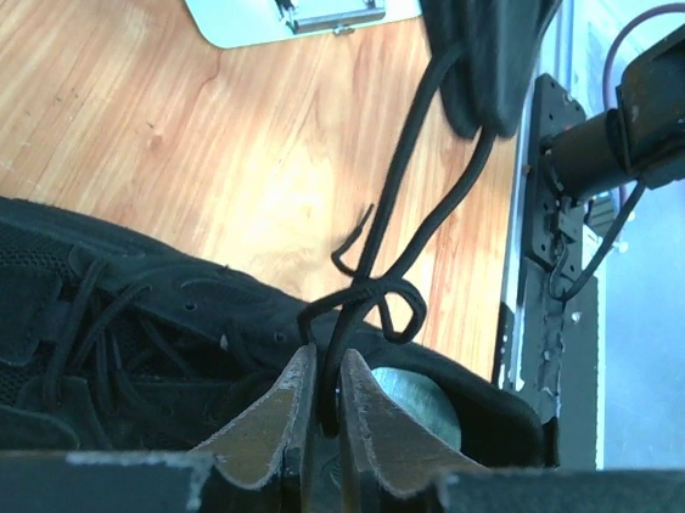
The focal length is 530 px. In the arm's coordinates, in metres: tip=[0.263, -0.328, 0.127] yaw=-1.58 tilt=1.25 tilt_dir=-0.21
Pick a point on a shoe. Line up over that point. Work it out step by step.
Shoe: at (21, 328)
Where the gripper would land: (195, 397)
Gap right in the picture ≈ -0.076 m
Gap up in the picture ≈ 0.006 m
Picture right, in the arm's axes = (cos(yaw), sin(yaw)) = (cos(-1.58), sin(-1.58)) = (-0.009, -1.000)
Picture up, in the arm's axes = (-sin(yaw), cos(yaw)) = (1.000, -0.009)
Move = gap right × picture right + gap up × picture up = -0.076 × (-0.009, -1.000) + 0.006 × (1.000, -0.009) = (0.007, 0.076) m
Goal = tip + move = (0.263, -0.328) + (0.007, 0.076) = (0.270, -0.252) m
Length of the move = √(0.007² + 0.076²) = 0.076 m
Lined up before moving (within 0.02 m)? 0.076 ≥ 0.02, so no
